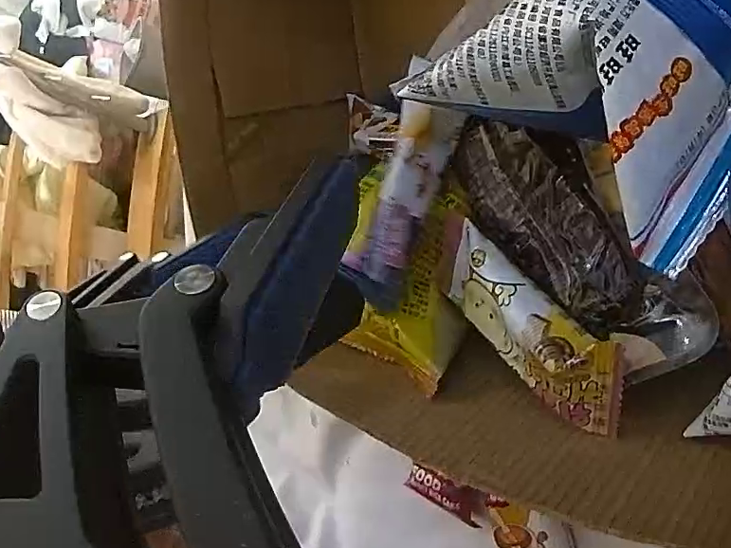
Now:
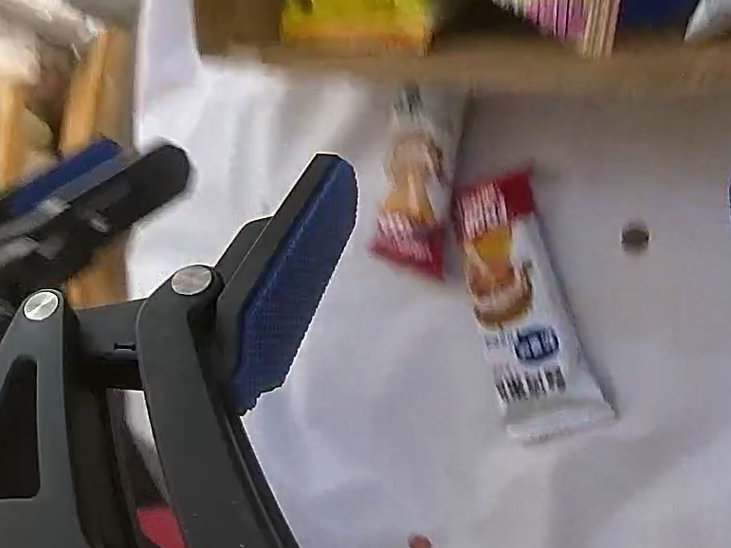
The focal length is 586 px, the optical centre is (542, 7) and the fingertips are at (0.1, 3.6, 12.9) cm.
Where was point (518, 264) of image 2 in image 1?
[534, 532]
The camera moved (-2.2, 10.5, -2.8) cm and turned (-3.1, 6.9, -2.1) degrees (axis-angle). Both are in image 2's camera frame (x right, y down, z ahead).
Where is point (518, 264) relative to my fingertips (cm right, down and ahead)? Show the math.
Same point in image 1: (534, 532)
Lens distortion: too large to triangulate
Depth: about 19.7 cm
Right of the camera: about -0.9 cm
Down from the camera: about 9.3 cm
Offset = (right, down, depth) - fingertips = (-0.9, 9.3, 19.7) - (0.1, 3.6, 12.9) = (-1.0, 5.7, 6.8) cm
Between the fingers? no
